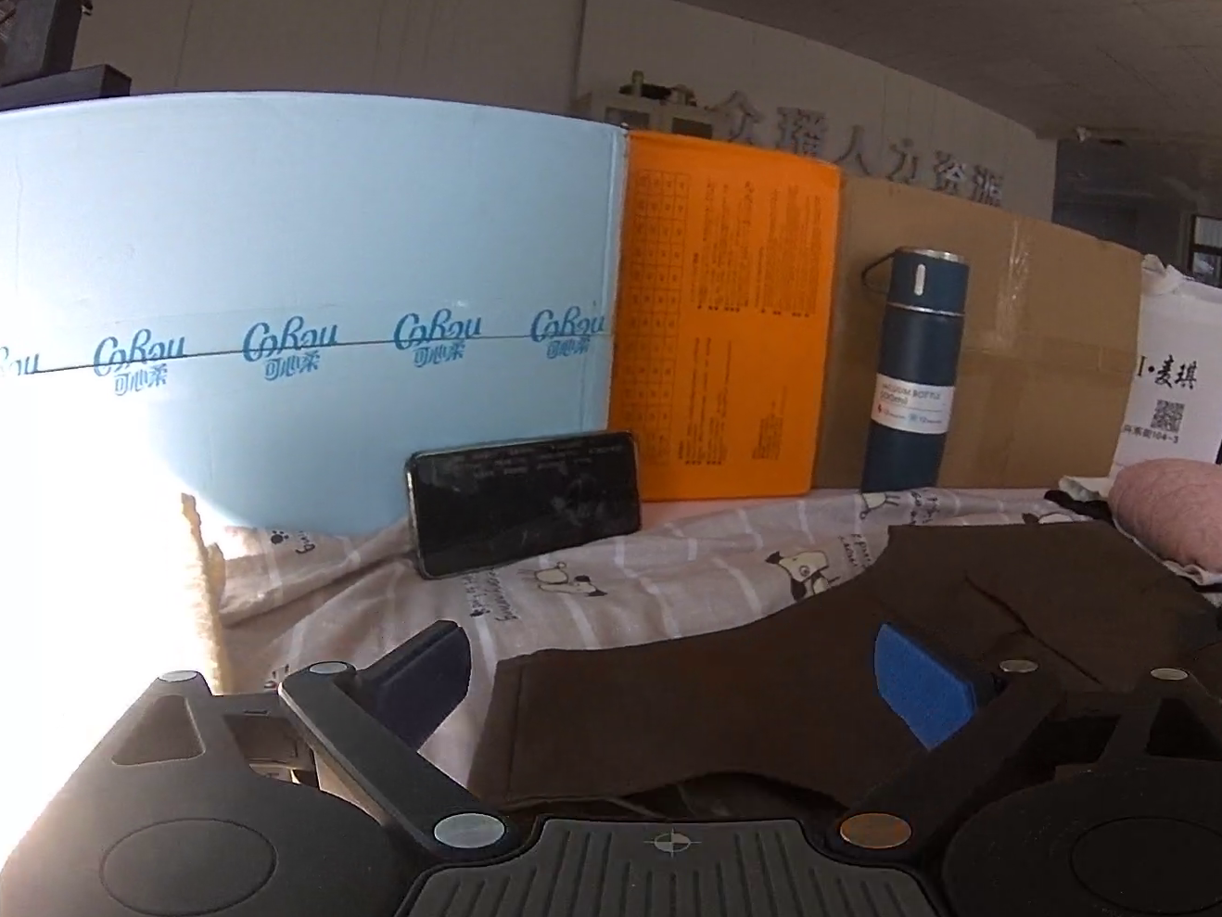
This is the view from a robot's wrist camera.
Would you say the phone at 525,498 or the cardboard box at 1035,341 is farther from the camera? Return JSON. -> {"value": "cardboard box"}
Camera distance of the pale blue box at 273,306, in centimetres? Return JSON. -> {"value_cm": 30.5}
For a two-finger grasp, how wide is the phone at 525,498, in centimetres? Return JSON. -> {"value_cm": 6.8}
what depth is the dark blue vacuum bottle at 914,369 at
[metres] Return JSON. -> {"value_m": 0.503}
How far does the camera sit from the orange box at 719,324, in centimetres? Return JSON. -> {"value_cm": 50.2}
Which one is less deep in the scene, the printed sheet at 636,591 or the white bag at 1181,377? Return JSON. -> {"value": "printed sheet"}
